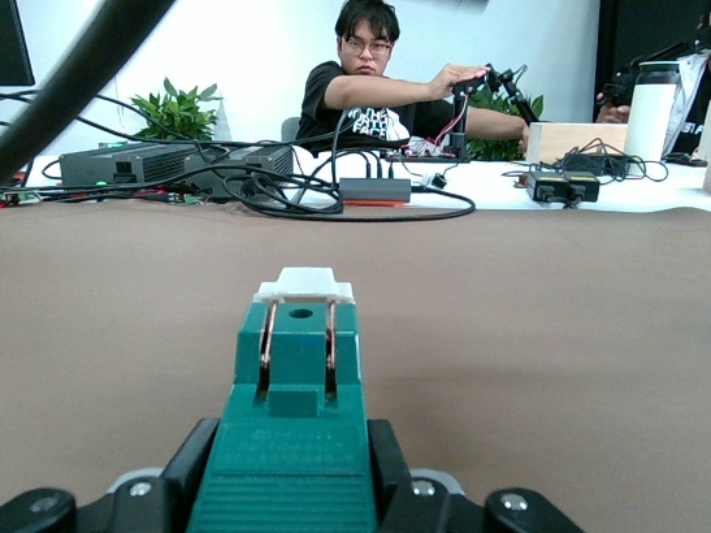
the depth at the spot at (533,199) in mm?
745
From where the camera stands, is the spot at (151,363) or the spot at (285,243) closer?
spot at (151,363)
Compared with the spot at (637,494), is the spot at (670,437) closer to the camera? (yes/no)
No
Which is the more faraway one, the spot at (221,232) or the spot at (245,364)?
spot at (221,232)
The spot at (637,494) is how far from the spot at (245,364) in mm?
135
